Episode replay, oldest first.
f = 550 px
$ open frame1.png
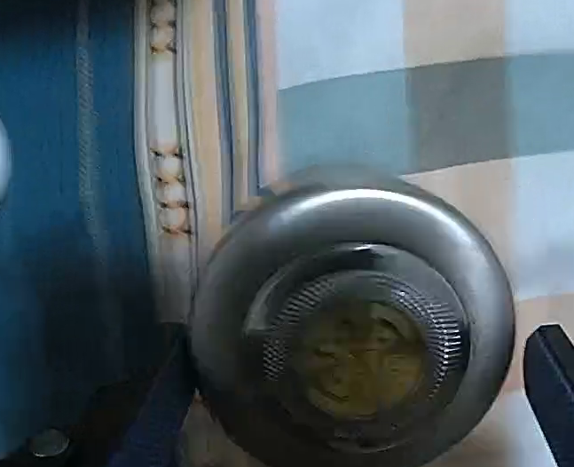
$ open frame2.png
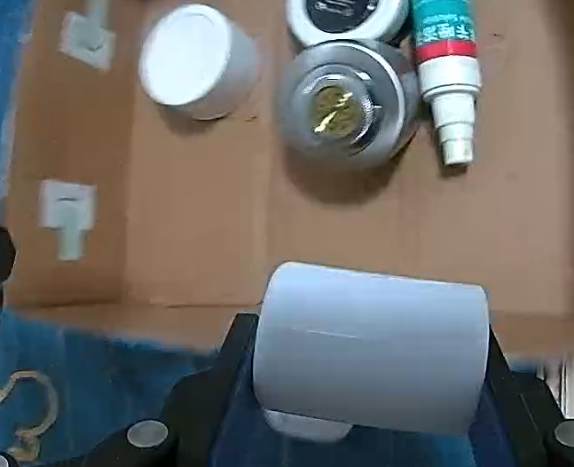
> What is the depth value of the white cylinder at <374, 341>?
9.7 cm
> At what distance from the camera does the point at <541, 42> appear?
25.7 cm
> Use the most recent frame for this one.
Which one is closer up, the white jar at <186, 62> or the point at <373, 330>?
The point at <373, 330>
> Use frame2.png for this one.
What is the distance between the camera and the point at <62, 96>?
31.9 cm
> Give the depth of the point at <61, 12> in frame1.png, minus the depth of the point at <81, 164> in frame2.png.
-18.0 cm
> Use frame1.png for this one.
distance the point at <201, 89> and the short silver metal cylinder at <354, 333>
8.5 cm
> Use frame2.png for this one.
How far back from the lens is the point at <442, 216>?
27.9 cm
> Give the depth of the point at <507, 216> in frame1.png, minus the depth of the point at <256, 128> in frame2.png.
-18.1 cm
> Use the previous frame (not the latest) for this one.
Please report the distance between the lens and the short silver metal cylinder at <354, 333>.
11.0 cm
